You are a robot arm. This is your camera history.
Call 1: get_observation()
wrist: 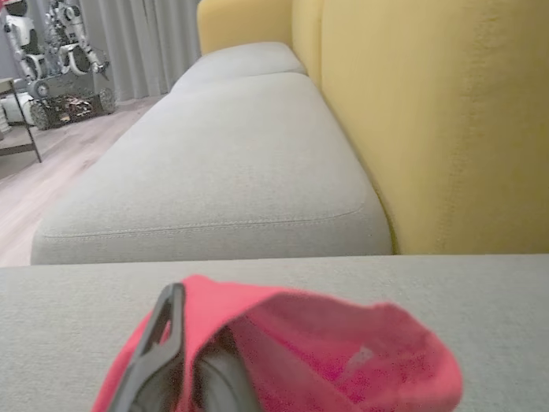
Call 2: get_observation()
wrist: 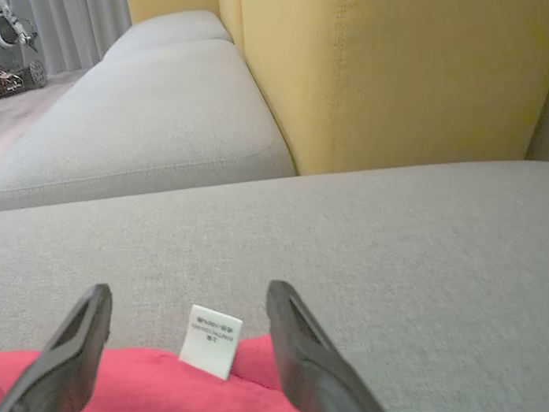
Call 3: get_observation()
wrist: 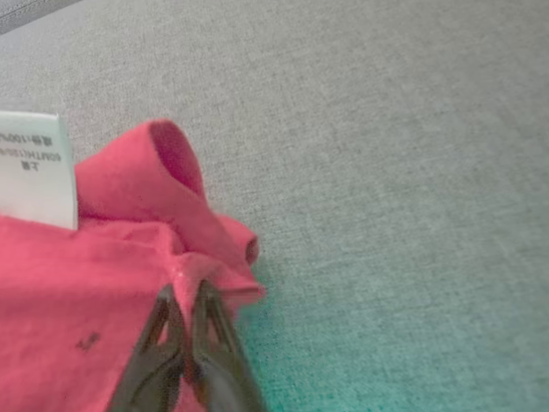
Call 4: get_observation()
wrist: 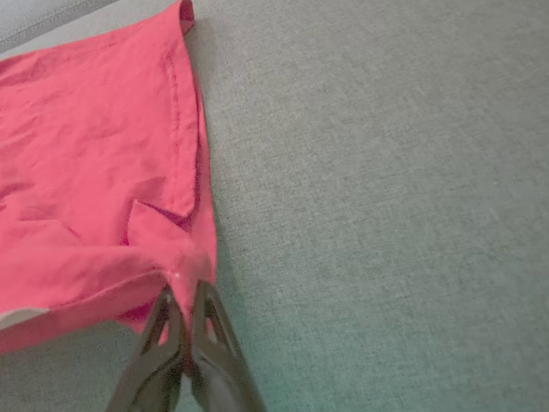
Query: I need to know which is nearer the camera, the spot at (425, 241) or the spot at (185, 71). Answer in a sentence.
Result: That's the spot at (425, 241).
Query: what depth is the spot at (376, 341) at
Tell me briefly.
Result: About 16.6 centimeters from the camera.
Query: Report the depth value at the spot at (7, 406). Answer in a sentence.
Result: I'd estimate 15.7 centimeters.
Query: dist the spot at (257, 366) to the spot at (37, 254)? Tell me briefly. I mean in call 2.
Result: Looks like 26.7 centimeters.
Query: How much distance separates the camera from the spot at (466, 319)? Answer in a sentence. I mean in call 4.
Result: The camera is 17.0 centimeters from the spot at (466, 319).
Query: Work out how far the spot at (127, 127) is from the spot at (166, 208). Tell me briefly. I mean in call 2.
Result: roughly 35.8 centimeters
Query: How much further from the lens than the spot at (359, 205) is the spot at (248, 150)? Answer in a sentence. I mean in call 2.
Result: The spot at (248, 150) is 25.7 centimeters farther back.
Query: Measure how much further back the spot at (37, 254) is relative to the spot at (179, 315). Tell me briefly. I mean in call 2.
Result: 6.9 centimeters more distance.
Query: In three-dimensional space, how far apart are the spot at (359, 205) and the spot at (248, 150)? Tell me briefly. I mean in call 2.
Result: Best guess: 29.8 centimeters.
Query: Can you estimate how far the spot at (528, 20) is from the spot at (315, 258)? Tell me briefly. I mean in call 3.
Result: Roughly 14.5 centimeters in a straight line.
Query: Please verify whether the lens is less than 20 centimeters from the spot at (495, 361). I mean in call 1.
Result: No
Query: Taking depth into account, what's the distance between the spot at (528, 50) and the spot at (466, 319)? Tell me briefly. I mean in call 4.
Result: Just about 16.0 centimeters.
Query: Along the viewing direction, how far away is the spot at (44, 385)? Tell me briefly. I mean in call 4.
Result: Depth: 16.1 centimeters.
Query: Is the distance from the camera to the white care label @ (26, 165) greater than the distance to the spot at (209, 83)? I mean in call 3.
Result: No
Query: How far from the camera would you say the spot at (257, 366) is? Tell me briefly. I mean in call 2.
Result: About 18.3 centimeters from the camera.
